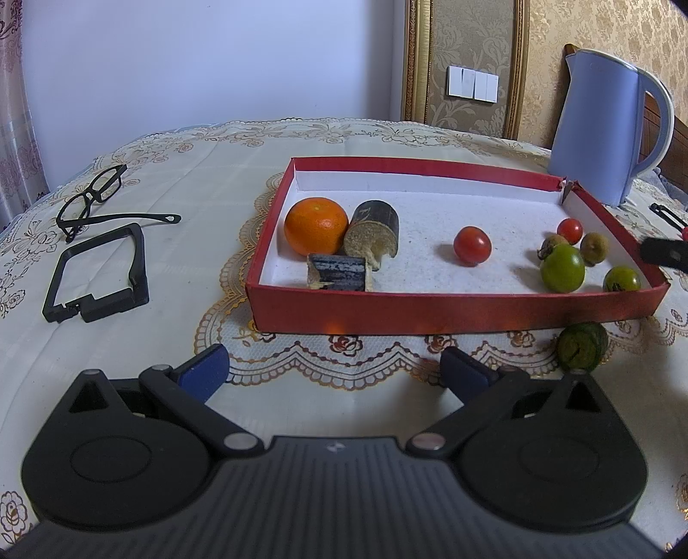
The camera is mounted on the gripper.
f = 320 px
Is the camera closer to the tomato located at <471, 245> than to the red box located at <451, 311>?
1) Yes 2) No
2
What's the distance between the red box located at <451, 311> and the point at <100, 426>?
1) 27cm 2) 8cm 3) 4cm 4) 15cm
4
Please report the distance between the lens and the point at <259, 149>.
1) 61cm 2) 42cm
2
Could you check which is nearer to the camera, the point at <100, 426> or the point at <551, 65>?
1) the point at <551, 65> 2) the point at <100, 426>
2
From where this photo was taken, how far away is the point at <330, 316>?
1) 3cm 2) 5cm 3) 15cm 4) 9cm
3
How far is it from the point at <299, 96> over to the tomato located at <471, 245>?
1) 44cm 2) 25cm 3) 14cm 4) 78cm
4
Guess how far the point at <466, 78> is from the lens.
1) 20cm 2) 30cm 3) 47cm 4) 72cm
4
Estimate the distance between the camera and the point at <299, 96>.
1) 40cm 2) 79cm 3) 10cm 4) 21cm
2
